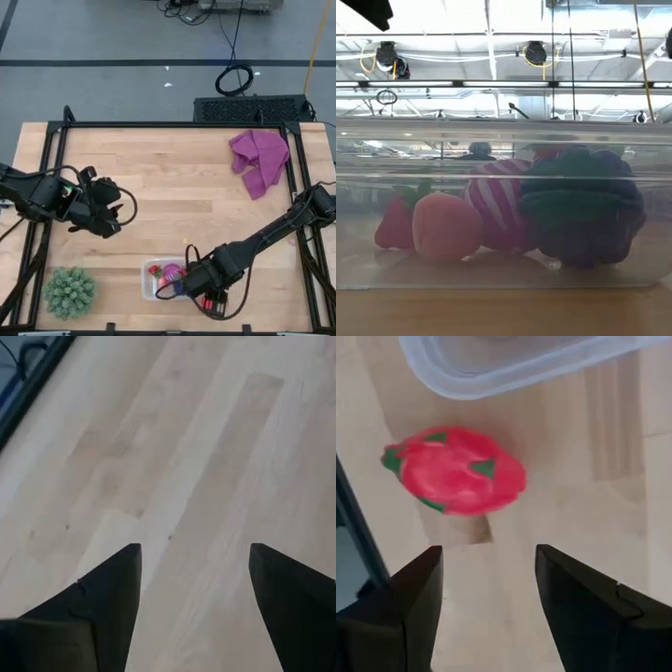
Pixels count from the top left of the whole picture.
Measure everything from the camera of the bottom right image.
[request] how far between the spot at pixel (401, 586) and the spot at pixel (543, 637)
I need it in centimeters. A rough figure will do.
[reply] About 20 cm.
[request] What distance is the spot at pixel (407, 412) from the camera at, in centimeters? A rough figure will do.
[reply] About 18 cm from the camera.
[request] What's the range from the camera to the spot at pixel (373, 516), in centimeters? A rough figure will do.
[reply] 21 cm, roughly.
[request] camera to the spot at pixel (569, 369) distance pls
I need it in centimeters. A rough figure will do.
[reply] I'd estimate 12 cm.
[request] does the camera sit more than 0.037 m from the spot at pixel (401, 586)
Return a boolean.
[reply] true
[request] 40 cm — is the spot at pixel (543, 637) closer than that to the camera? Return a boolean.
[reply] true
